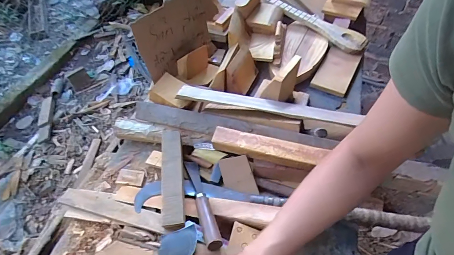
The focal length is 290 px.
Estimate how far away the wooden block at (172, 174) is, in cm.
71.2
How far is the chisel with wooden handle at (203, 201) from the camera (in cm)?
67.3
